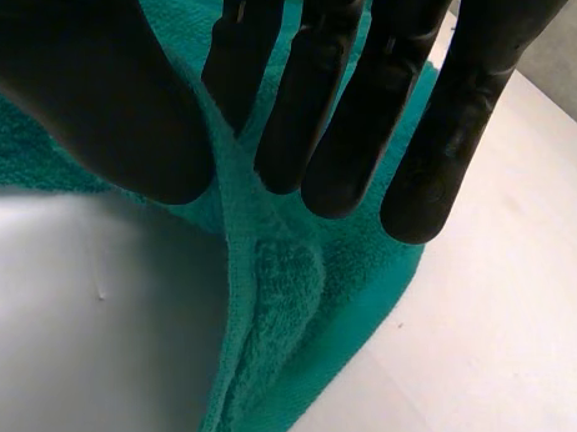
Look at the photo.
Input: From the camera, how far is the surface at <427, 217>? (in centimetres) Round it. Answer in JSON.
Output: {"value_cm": 12}
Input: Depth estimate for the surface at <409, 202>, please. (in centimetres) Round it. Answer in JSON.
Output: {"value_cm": 12}
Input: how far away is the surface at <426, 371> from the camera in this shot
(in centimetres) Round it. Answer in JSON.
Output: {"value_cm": 19}
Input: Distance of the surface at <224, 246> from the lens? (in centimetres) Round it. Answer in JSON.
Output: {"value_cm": 17}
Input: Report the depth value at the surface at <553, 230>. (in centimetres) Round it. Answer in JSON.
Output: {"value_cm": 34}
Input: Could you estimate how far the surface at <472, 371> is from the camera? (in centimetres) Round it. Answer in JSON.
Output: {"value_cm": 20}
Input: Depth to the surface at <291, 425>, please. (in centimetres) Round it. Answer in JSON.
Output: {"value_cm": 14}
